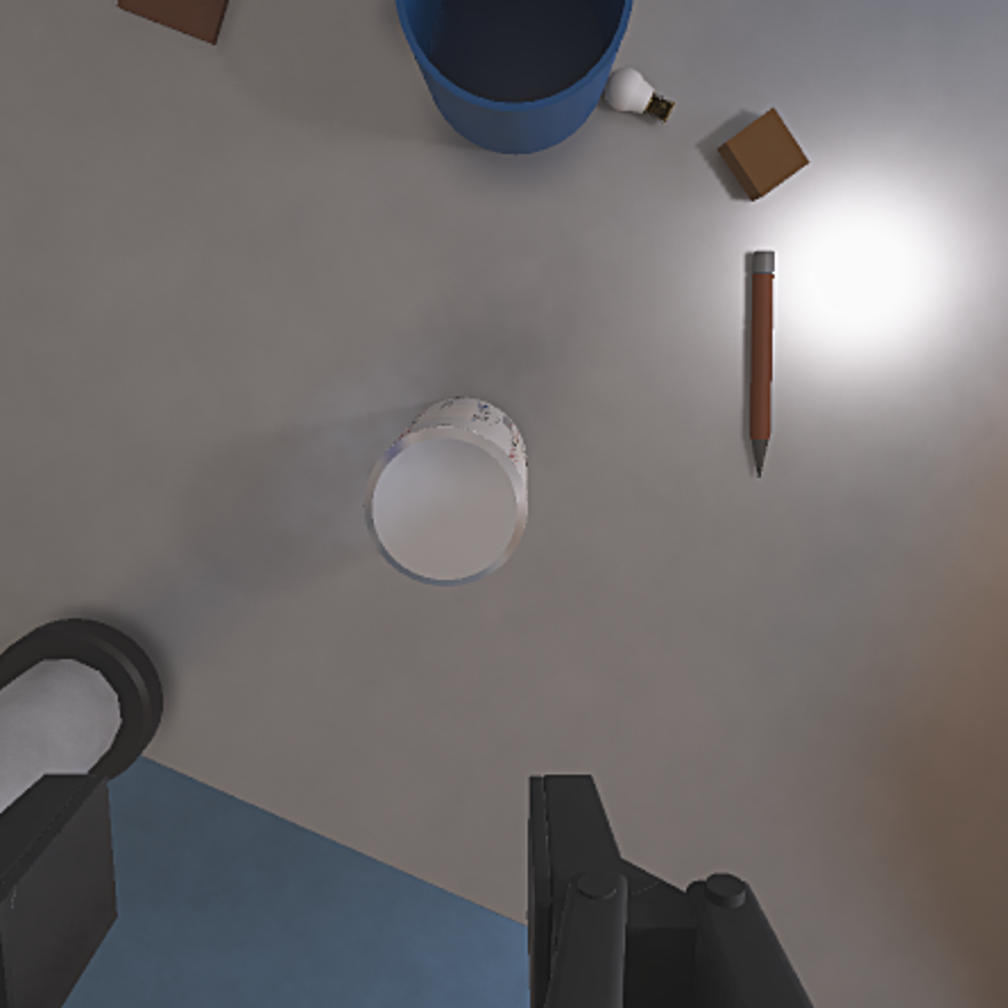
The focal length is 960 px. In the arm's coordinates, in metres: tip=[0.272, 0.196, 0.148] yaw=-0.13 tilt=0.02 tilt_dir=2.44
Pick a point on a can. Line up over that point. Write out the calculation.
Can: at (449, 494)
Going straight down, the gripper lands at: (446, 507)
Error right in the picture ≈ 0.001 m
Error up in the picture ≈ 0.005 m
Picture right, in the arm's axes = (cos(yaw), sin(yaw)) = (cos(-0.13), sin(-0.13)) = (0.992, -0.130)
Picture up, in the arm's axes = (-sin(yaw), cos(yaw)) = (0.130, 0.992)
Move = error right × picture right + error up × picture up = 0.001 × (0.992, -0.130) + 0.005 × (0.130, 0.992) = (0.002, 0.005) m
Target = tip + move = (0.272, 0.196) + (0.002, 0.005) = (0.274, 0.201) m
Length of the move = √(0.002² + 0.005²) = 0.005 m
Lined up before moving (within 0.02 m)? 0.005 < 0.02, so yes
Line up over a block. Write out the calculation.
Block: at (764, 155)
Going straight down, the gripper lands at: (446, 507)
Error right in the picture ≈ 0.144 m
Error up in the picture ≈ 0.150 m
Picture right, in the arm's axes = (cos(yaw), sin(yaw)) = (cos(-0.13), sin(-0.13)) = (0.992, -0.130)
Picture up, in the arm's axes = (-sin(yaw), cos(yaw)) = (0.130, 0.992)
Move = error right × picture right + error up × picture up = 0.144 × (0.992, -0.130) + 0.150 × (0.130, 0.992) = (0.162, 0.130) m
Target = tip + move = (0.272, 0.196) + (0.162, 0.130) = (0.434, 0.326) m
Length of the move = √(0.162² + 0.130²) = 0.208 m
Lined up before moving (within 0.02 m)? 0.208 ≥ 0.02, so no
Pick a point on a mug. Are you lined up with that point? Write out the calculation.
Mug: at (508, 19)
Going straight down, the gripper lands at: (446, 507)
Error right in the picture ≈ 0.021 m
Error up in the picture ≈ 0.215 m
Picture right, in the arm's axes = (cos(yaw), sin(yaw)) = (cos(-0.13), sin(-0.13)) = (0.992, -0.130)
Picture up, in the arm's axes = (-sin(yaw), cos(yaw)) = (0.130, 0.992)
Move = error right × picture right + error up × picture up = 0.021 × (0.992, -0.130) + 0.215 × (0.130, 0.992) = (0.049, 0.211) m
Target = tip + move = (0.272, 0.196) + (0.049, 0.211) = (0.321, 0.407) m
Length of the move = √(0.049² + 0.211²) = 0.217 m
Lined up (within 0.02 m)? 0.217 ≥ 0.02, so no
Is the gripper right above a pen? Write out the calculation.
Pen: at (762, 354)
Going straight down, the gripper lands at: (446, 507)
Error right in the picture ≈ 0.150 m
Error up in the picture ≈ 0.056 m
Picture right, in the arm's axes = (cos(yaw), sin(yaw)) = (cos(-0.13), sin(-0.13)) = (0.992, -0.130)
Picture up, in the arm's axes = (-sin(yaw), cos(yaw)) = (0.130, 0.992)
Move = error right × picture right + error up × picture up = 0.150 × (0.992, -0.130) + 0.056 × (0.130, 0.992) = (0.156, 0.036) m
Target = tip + move = (0.272, 0.196) + (0.156, 0.036) = (0.428, 0.232) m
Length of the move = √(0.156² + 0.036²) = 0.160 m
Lined up (within 0.02 m)? 0.160 ≥ 0.02, so no
